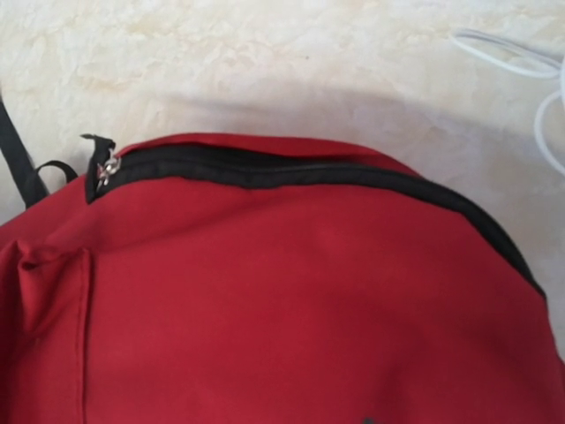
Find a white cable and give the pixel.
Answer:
[520, 57]

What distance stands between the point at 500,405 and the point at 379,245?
6.5 centimetres

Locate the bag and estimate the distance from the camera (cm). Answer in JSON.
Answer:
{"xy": [308, 309], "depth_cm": 14.6}

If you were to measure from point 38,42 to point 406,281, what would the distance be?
1.323 ft

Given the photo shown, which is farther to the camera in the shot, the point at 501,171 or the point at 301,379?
the point at 501,171

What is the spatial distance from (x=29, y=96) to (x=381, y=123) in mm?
313

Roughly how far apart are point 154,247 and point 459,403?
11.9 centimetres

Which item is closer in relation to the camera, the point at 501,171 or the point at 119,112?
the point at 501,171

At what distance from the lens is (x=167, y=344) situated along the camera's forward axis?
0.494 ft

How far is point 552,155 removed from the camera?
0.21m

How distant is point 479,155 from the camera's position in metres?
0.22

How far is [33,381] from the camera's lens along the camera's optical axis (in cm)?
15.4

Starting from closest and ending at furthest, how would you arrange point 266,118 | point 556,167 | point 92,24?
point 556,167, point 266,118, point 92,24

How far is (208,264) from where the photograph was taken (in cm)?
16.0

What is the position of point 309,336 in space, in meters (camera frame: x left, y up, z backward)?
(-0.010, -0.040, -0.142)

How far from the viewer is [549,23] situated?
219 mm

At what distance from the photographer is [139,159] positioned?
19.4 centimetres

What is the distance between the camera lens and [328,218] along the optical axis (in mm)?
160

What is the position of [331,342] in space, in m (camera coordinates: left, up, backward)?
(-0.017, -0.041, -0.140)
